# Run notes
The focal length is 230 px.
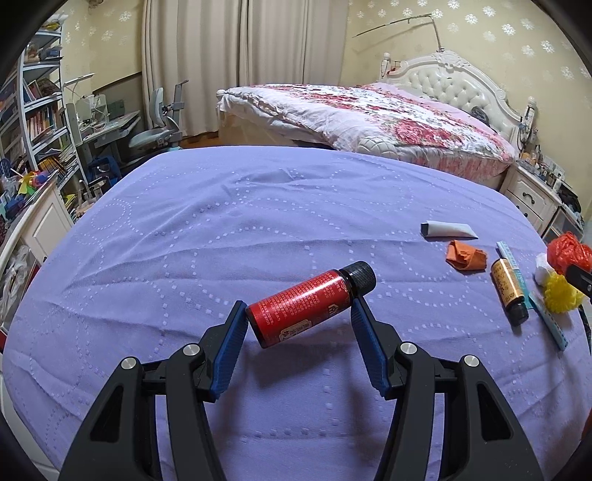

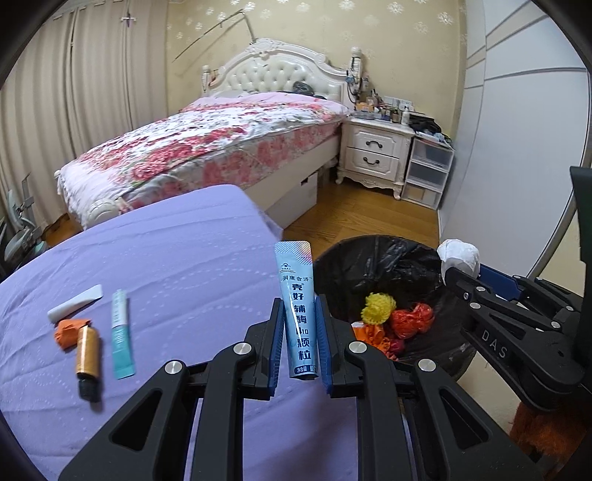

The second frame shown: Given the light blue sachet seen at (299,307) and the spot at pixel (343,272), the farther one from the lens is the spot at pixel (343,272).
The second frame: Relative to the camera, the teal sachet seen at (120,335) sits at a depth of 15 cm.
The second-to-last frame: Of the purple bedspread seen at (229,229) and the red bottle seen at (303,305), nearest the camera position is the red bottle.
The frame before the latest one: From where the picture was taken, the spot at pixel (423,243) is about 21 cm away.
